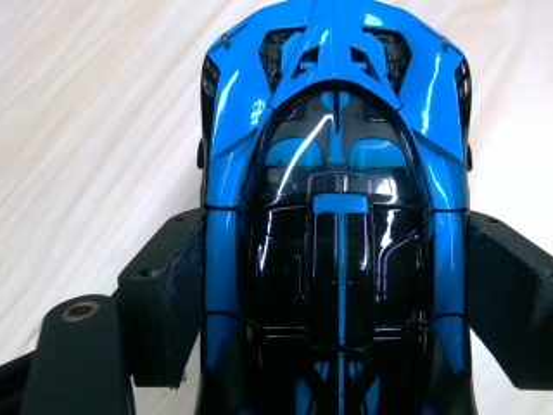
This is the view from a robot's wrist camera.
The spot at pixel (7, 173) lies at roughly 7.6 in from the camera.
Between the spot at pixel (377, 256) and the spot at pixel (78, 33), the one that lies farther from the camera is the spot at pixel (78, 33).
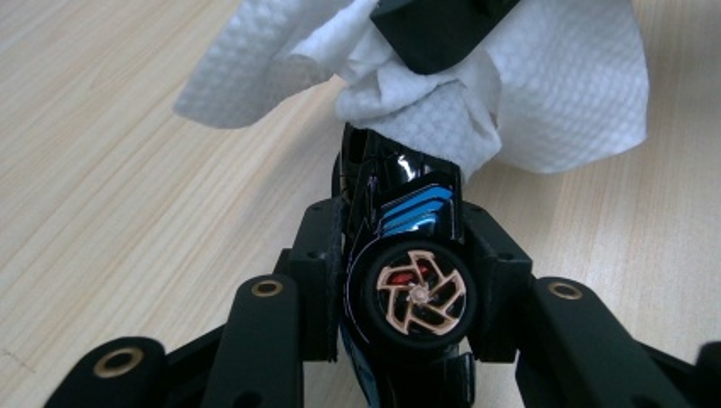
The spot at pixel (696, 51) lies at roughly 7.1 in from the camera.
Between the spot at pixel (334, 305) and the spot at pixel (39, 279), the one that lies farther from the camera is the spot at pixel (39, 279).
